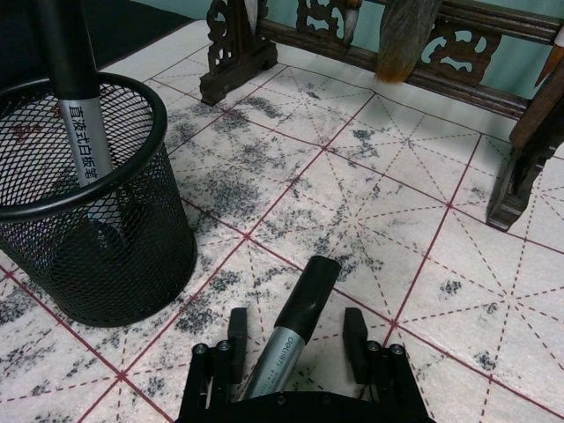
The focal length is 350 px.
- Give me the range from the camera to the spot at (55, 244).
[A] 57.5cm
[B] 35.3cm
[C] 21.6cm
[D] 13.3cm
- [D] 13.3cm
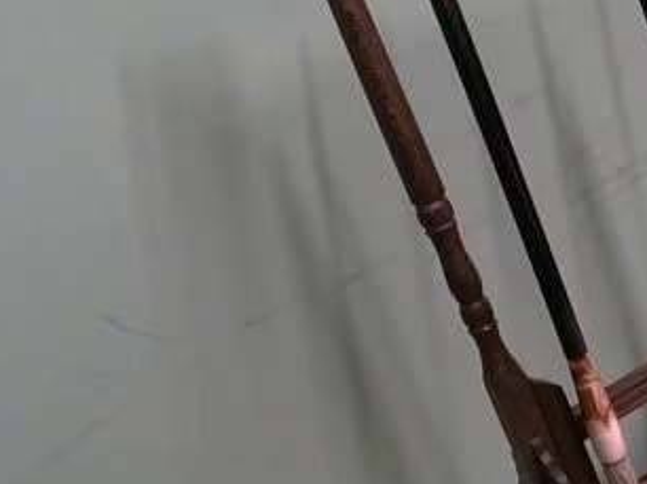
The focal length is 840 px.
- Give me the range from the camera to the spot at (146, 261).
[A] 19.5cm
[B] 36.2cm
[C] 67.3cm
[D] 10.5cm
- [B] 36.2cm
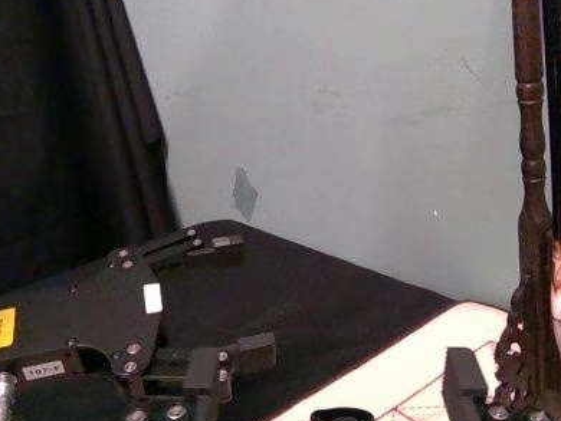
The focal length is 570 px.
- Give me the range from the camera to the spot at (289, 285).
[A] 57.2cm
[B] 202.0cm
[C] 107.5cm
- [A] 57.2cm
